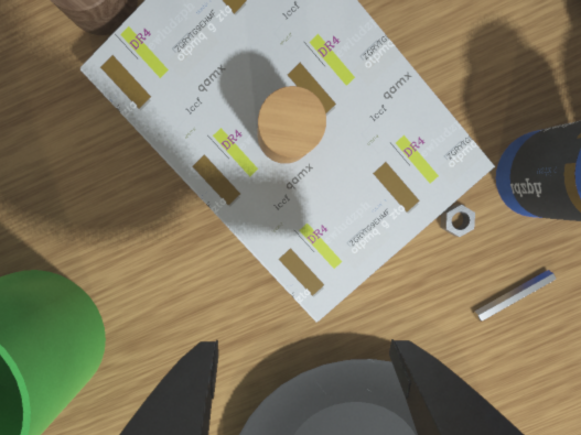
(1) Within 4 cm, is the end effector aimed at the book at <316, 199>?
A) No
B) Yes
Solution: B)
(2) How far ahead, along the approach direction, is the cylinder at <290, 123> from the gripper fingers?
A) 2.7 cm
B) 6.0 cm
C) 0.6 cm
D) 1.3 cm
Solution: B)
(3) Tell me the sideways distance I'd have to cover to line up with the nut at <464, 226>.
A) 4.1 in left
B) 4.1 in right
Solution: B)
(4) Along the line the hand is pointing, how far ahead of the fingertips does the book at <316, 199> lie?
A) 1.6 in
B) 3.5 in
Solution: B)
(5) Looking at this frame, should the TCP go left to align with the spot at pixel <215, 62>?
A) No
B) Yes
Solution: B)
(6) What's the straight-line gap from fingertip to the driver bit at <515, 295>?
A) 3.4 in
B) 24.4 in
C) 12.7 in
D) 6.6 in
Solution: D)
